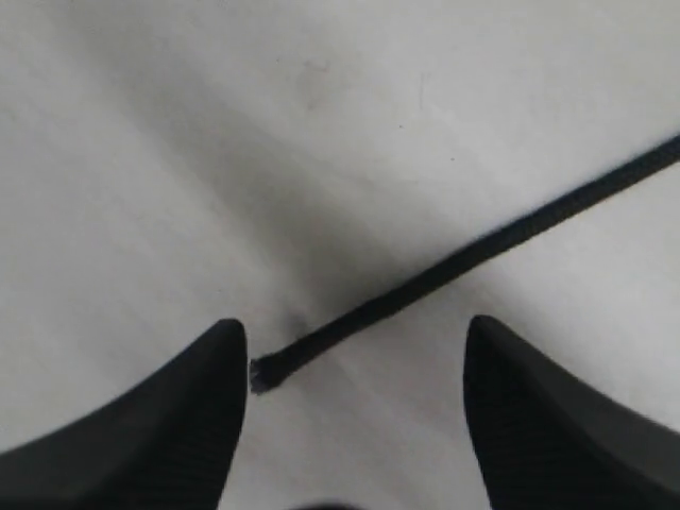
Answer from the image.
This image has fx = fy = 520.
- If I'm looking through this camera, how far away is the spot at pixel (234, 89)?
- That's 7.0 in.
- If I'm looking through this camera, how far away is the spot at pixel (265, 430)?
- That's 7.1 in.
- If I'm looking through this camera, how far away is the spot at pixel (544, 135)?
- That's 6.6 in.
